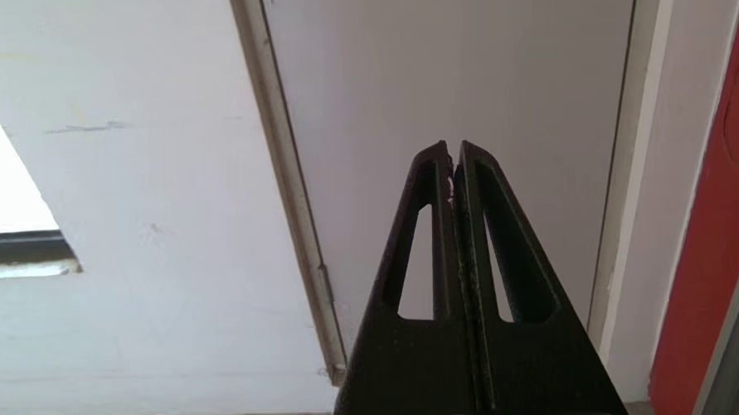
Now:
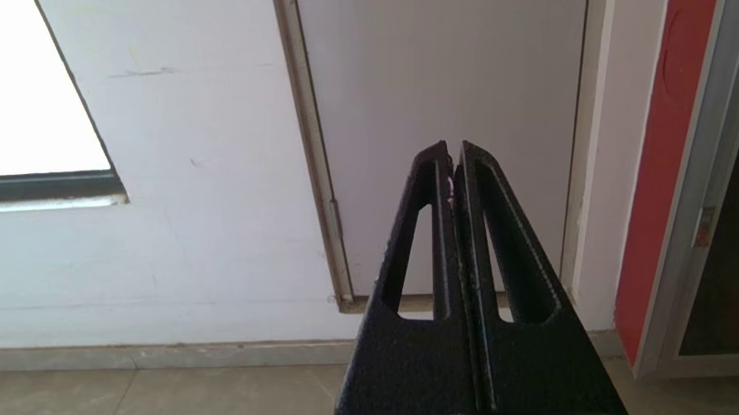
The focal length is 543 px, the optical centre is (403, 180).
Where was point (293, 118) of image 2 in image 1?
[270, 179]
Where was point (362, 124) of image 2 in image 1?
[354, 182]
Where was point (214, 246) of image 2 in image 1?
[184, 317]
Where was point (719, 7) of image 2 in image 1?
out of view
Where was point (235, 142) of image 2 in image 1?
[203, 206]
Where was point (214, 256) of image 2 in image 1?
[184, 328]
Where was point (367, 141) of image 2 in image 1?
[360, 201]
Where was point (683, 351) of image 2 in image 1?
out of view
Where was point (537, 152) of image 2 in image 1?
[563, 212]
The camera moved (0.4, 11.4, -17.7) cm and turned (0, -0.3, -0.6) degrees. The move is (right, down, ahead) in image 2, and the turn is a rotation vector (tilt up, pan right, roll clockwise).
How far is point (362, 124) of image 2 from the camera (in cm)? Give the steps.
Same point in image 1: (354, 182)
Lens distortion: small
Without the rotation = (354, 182) rotated by (0, 0.3, 0.6) degrees = (357, 182)
Shift in y = 182 - 124 = 58 px
Pixels from centre = 182 - 180 = 2 px
Depth = (focal length · move down - pixels from centre · move ahead) / shift = (543 · 11.4 - 2 · (-17.7)) / 58 = (6190.2 - (-35.4)) / 58 = 6225.6 / 58 = 107.3 cm
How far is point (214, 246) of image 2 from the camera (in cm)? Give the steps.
Same point in image 1: (184, 317)
Lens distortion: small
Without the rotation = (184, 317) rotated by (0, 0.3, 0.6) degrees = (186, 314)
Shift in y = 314 - 246 = 68 px
Pixels from centre = 314 - 180 = 134 px
Depth = (focal length · move down - pixels from centre · move ahead) / shift = (543 · 11.4 - 134 · (-17.7)) / 68 = (6190.2 - (-2371.8)) / 68 = 8562 / 68 = 125.9 cm
